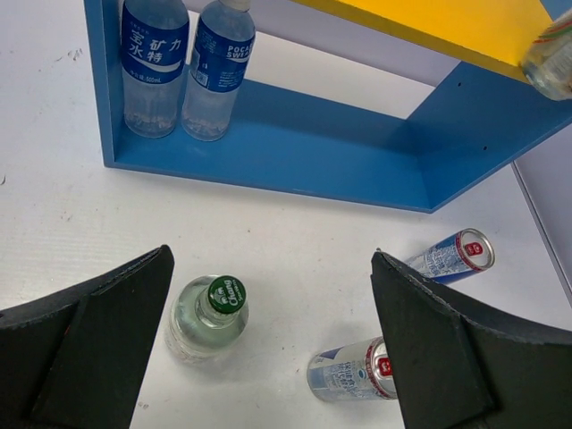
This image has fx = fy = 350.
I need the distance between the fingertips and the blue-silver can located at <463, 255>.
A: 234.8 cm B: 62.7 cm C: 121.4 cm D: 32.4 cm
D
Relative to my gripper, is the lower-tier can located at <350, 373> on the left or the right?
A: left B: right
B
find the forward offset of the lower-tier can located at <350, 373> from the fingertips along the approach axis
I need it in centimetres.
1.2 cm
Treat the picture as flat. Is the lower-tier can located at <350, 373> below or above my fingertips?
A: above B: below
B
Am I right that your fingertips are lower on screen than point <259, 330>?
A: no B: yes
A
